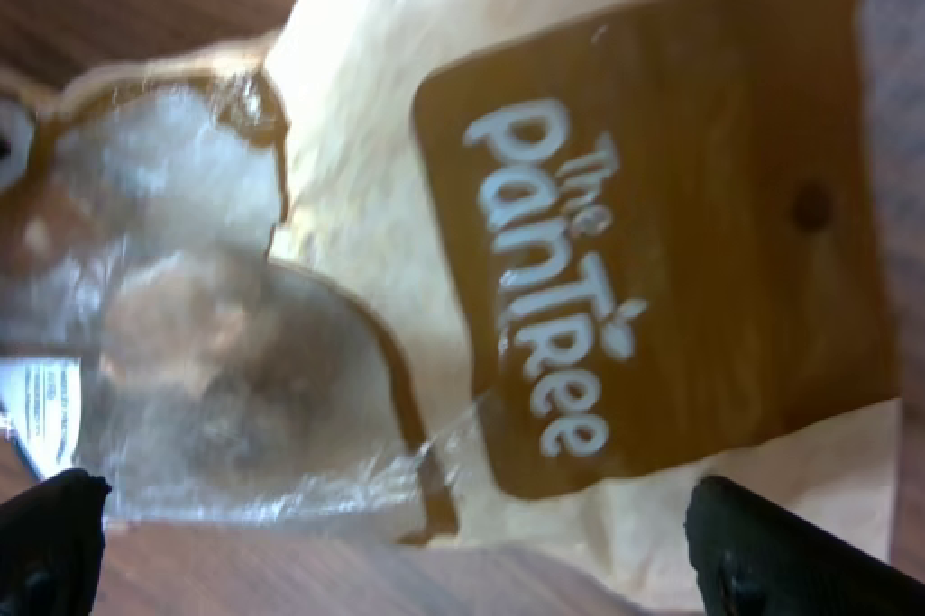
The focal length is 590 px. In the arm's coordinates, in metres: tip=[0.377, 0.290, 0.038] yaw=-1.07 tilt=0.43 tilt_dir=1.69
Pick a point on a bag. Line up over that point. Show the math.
Bag: pixel (273, 271)
Spot straight below the gripper: (477, 406)
Error right in the image ~ -0.048 m
Error up in the image ~ 0.027 m
Image right, in the arm's axes = (cos(yaw), sin(yaw)) = (cos(-1.07), sin(-1.07)) = (0.480, -0.877)
Image up, in the arm's axes = (-sin(yaw), cos(yaw)) = (0.877, 0.480)
Move = error right * image right + error up * image up = -0.048 * (0.480, -0.877) + 0.027 * (0.877, 0.480) = (0.001, 0.055) m
Target = tip + move = (0.377, 0.290) + (0.001, 0.055) = (0.378, 0.345) m
Length of the move = sqrt(0.001**2 + 0.055**2) = 0.055 m
Lined up to begin with (within 0.02 m)? 0.055 >= 0.02, so no
